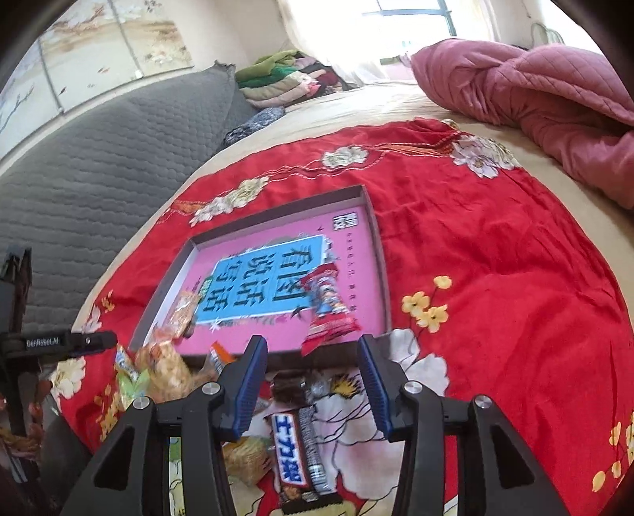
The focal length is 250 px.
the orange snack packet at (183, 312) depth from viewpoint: 26.5 cm.
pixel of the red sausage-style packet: (327, 308)
